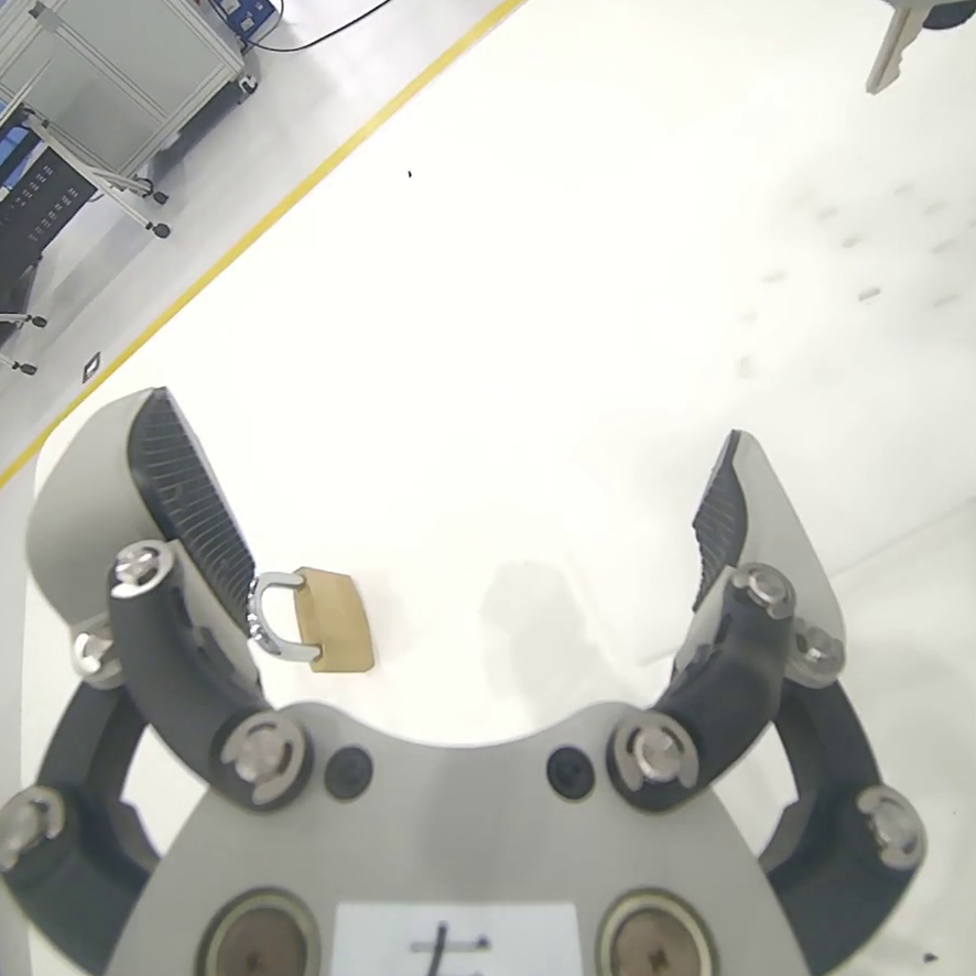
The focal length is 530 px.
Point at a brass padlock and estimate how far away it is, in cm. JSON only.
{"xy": [333, 625], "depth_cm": 22.6}
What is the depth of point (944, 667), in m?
0.15
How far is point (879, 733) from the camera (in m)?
0.15
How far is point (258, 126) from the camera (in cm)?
236.7
